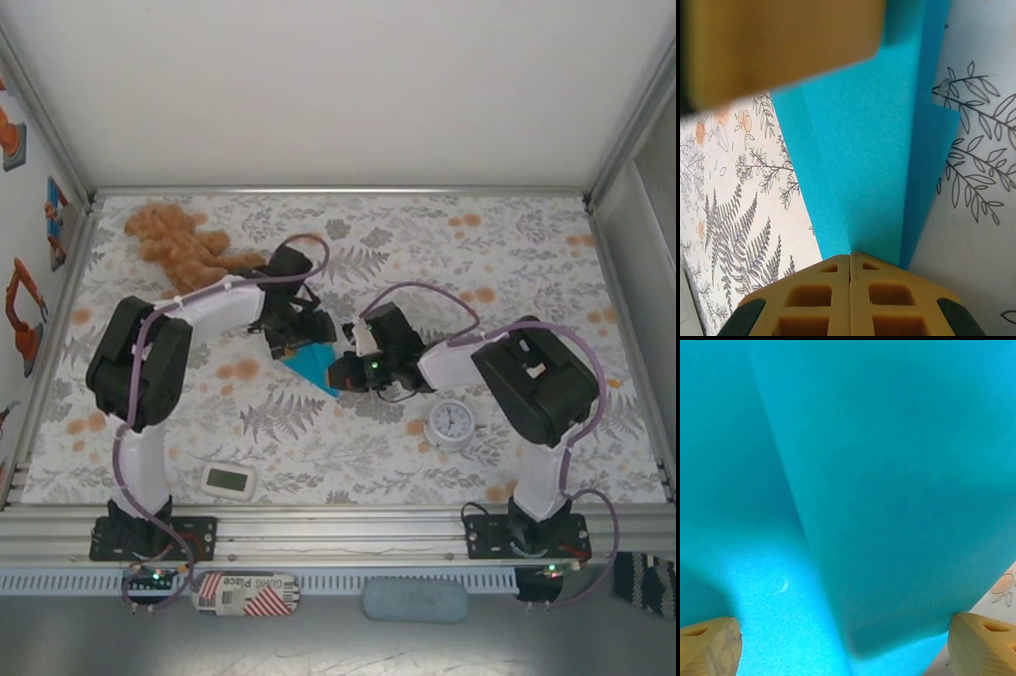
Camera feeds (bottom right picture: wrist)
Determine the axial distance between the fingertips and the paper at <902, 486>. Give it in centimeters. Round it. Along the gripper's pointing direction, the paper at <902, 486> lies ahead of the fingertips by 3 centimeters.
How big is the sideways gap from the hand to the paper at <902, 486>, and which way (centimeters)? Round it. The sideways correction needed to align the end effector with the paper at <902, 486> is 2 centimeters right.
